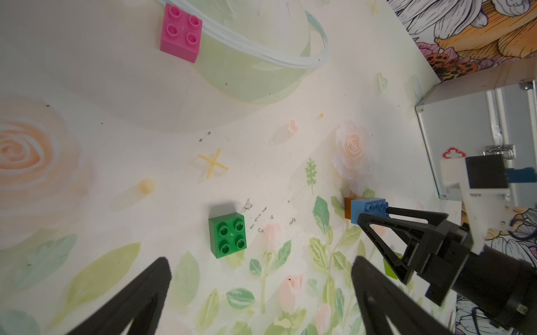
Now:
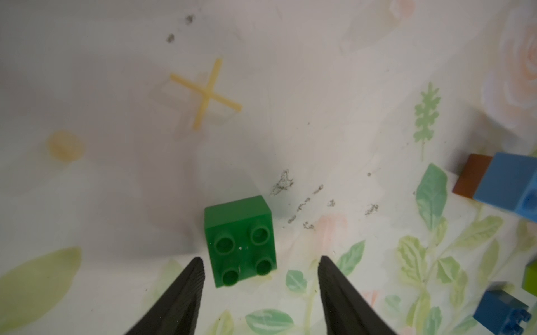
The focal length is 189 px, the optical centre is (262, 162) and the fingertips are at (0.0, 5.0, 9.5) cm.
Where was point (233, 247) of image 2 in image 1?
[227, 232]
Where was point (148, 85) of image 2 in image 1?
[188, 158]
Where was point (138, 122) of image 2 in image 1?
[181, 175]
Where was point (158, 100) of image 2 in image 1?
[192, 165]
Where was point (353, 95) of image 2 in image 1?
[277, 163]
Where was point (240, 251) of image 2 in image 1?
[230, 236]
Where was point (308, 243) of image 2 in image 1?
[261, 241]
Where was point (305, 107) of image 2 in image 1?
[256, 168]
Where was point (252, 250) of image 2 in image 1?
[235, 236]
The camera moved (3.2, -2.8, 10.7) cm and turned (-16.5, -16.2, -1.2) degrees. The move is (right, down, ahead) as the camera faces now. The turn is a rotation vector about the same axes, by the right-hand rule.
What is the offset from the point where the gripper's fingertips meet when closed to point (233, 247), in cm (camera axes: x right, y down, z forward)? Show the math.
Same point in image 1: (227, 232)
Lens distortion: small
Corrected for the turn = (227, 232) rotated by (16.5, 16.2, 1.2) degrees = (281, 174)
Shift in y = 174 − 247 = -73 px
Pixels from centre = 174 − 162 = 12 px
Depth = (focal length × move down − pixels from centre × move ahead) / shift = (189 × (-2.8) − 12 × 10.7) / (-73) = (-529.2 − 128.4) / (-73) = -657.6 / (-73) = 9.0 cm
Right of the camera ≈ -1.4 cm
Down from the camera ≈ 3.8 cm
Offset = (right, down, depth) − fingertips = (-1.4, 3.8, 9.0) − (0.0, 5.0, 9.5) = (-1.4, -1.2, -0.5) cm
Would closing now pinch that exact spot? maybe
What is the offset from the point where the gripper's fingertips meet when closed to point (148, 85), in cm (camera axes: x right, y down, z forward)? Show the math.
Same point in image 1: (188, 158)
Lens distortion: small
Corrected for the turn = (188, 158) rotated by (16.5, 16.2, 1.2) degrees = (244, 102)
Shift in x = 244 − 148 = 96 px
Pixels from centre = 244 − 262 = -18 px
Depth = (focal length × move right − pixels from centre × move ahead) / shift = (189 × 3.2 − (-18) × 10.7) / 96 = (604.8 − (-192.6)) / 96 = 797.4 / 96 = 8.3 cm
Right of the camera ≈ -5.0 cm
Down from the camera ≈ -3.2 cm
Offset = (right, down, depth) − fingertips = (-5.0, -3.2, 8.3) − (0.0, 5.0, 9.5) = (-5.0, -8.2, -1.2) cm
Would closing now pinch that exact spot? no
